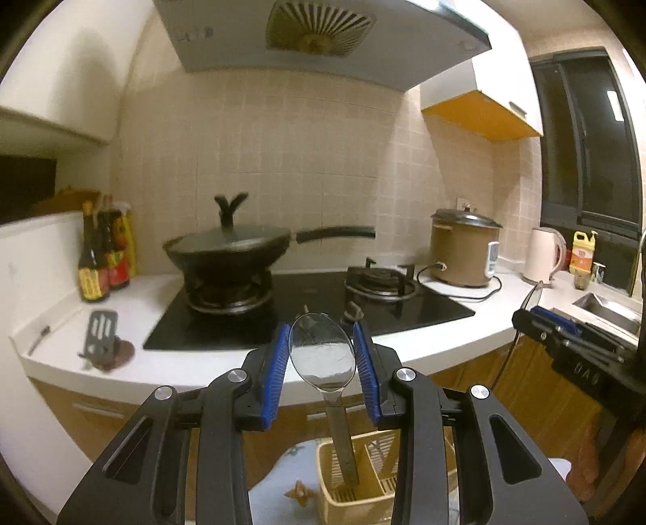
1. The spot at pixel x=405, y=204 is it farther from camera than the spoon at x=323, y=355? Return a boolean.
true
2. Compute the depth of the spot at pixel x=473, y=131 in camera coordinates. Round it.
approximately 96cm
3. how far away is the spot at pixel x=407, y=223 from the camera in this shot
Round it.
approximately 99cm
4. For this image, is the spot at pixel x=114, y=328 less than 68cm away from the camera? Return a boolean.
true
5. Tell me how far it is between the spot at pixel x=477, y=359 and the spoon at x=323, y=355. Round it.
approximately 53cm
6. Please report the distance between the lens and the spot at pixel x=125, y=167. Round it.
approximately 63cm
